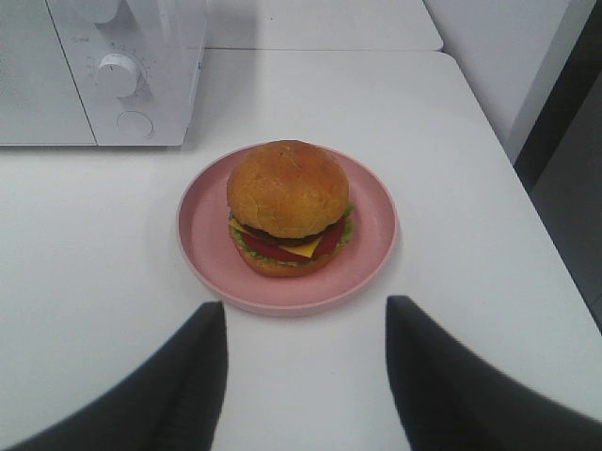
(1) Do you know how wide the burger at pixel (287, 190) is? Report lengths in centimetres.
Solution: About 10.0 cm across.
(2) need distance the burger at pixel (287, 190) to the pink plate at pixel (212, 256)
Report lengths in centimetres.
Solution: ~10.9 cm
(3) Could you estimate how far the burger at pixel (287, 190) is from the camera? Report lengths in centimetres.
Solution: It's 36.5 cm away.
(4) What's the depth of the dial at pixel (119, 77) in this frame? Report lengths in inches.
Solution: It's about 17.1 in away.
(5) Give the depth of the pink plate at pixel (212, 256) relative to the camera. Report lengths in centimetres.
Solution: The depth is 42.6 cm.
